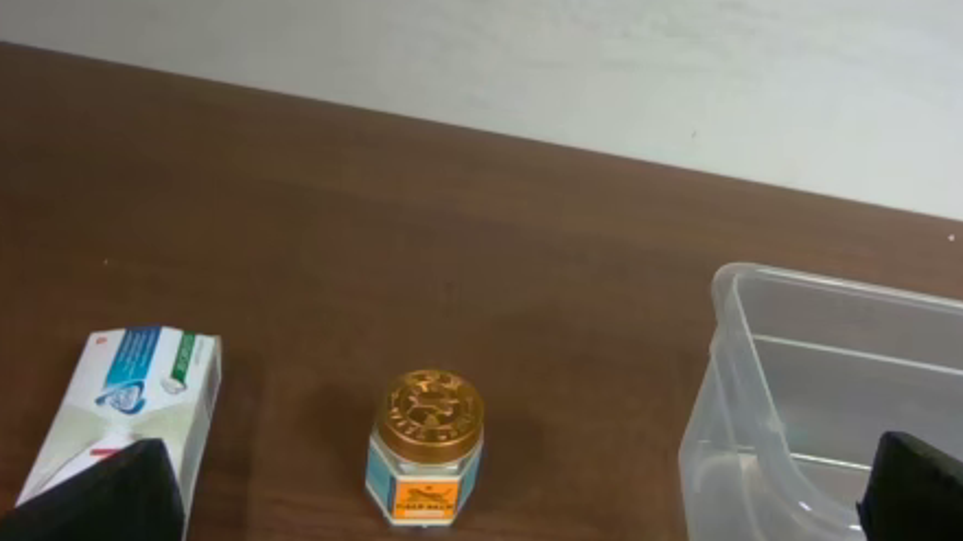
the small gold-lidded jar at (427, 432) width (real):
4.1 cm
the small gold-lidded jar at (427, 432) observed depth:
25.5 cm
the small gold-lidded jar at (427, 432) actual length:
5.9 cm
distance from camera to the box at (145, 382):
27.4 cm
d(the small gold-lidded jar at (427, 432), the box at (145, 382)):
11.5 cm
